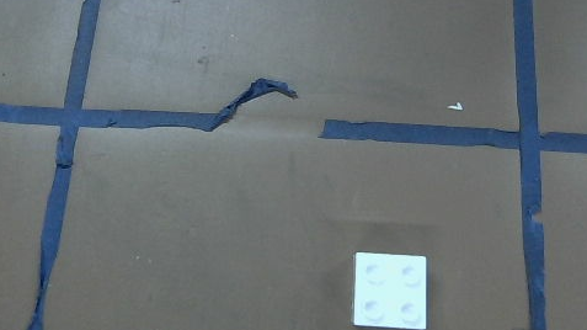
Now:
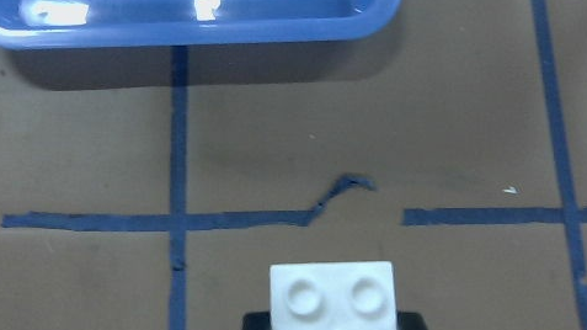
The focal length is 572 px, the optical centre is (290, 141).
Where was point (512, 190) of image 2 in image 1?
[459, 107]
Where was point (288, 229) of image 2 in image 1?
[190, 133]
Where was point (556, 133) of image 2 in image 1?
[522, 46]
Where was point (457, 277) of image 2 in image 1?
[379, 201]
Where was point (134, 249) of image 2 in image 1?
[22, 141]
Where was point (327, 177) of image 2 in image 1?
[242, 80]
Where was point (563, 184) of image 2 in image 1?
[523, 104]
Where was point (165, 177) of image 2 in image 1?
[65, 69]
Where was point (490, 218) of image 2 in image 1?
[428, 137]
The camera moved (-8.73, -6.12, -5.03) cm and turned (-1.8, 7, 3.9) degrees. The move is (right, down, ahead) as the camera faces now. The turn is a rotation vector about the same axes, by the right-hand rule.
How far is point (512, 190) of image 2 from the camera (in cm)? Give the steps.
Same point in image 1: (459, 107)
Lens distortion: small
Without the rotation = (459, 107) rotated by (1.8, -7, -3.9) degrees = (382, 81)
Disparity in x = 382 - 512 = -130 px
Pixels from centre = 382 - 290 = 92 px
Depth = (focal length × move right - pixels from centre × move ahead) / disparity = (572 × (-8.73) - 92 × (-5.03)) / (-130) = (-4993.56 - (-462.76)) / (-130) = -4530.8 / (-130) = 34.9 cm
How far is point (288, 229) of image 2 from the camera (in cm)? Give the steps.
Same point in image 1: (190, 133)
Lens distortion: small
Without the rotation = (190, 133) rotated by (1.8, -7, -3.9) degrees = (115, 124)
Disparity in x = 115 - 288 = -173 px
Pixels from centre = 115 - 290 = -175 px
Depth = (focal length × move right - pixels from centre × move ahead) / disparity = (572 × (-8.73) - (-175) × (-5.03)) / (-173) = (-4993.56 - 880.25) / (-173) = -5873.81 / (-173) = 34.0 cm
